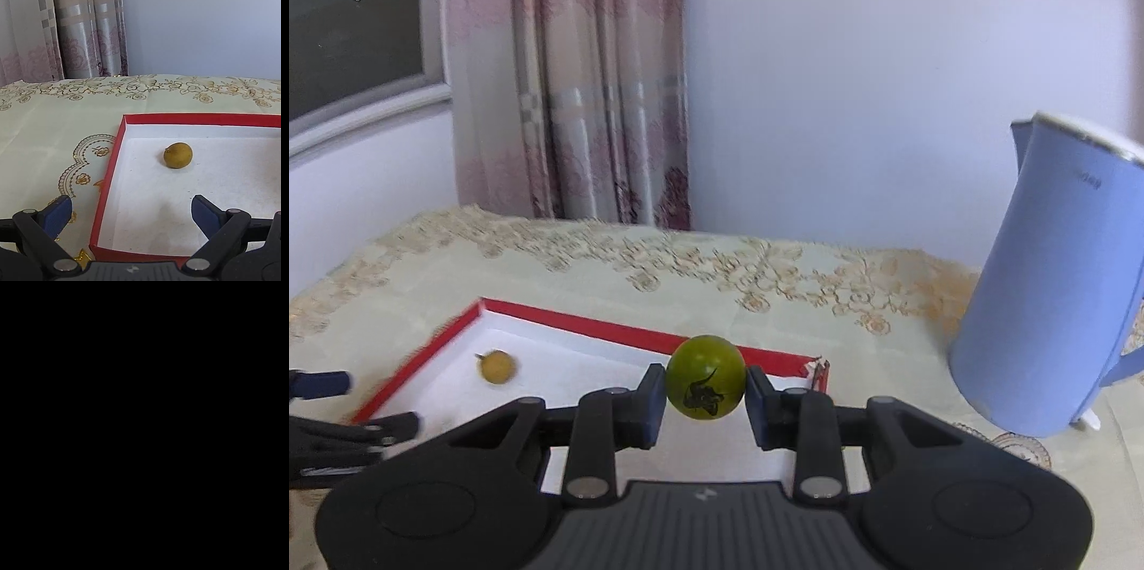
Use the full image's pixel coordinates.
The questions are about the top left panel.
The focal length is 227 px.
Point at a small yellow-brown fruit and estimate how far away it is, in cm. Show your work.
Position in the image: (177, 155)
Endpoints: (163, 155), (192, 155)
Span in pixels = 192 - 163 = 29 px
Physical span ≈ 3.2 cm
Depth = focal length * physical span / span in pixels = 227 * 3.2 / 29 = 25.0 cm
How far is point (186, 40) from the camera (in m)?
1.01
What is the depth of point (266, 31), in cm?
80.4
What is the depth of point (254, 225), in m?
0.08
